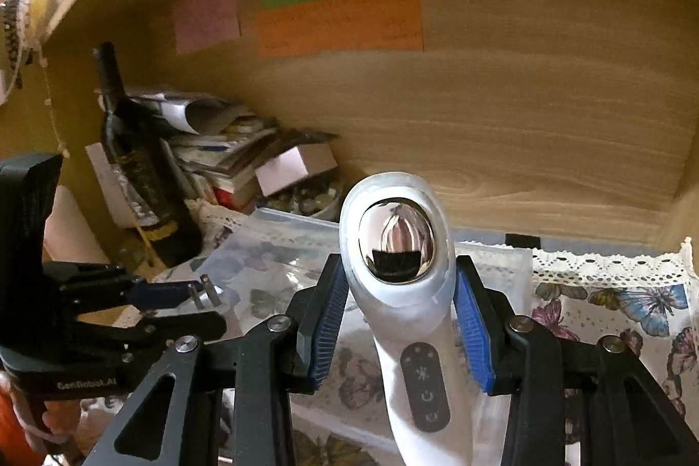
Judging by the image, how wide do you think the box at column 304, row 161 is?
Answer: 36 mm
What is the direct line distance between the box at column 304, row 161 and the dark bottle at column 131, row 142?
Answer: 207 mm
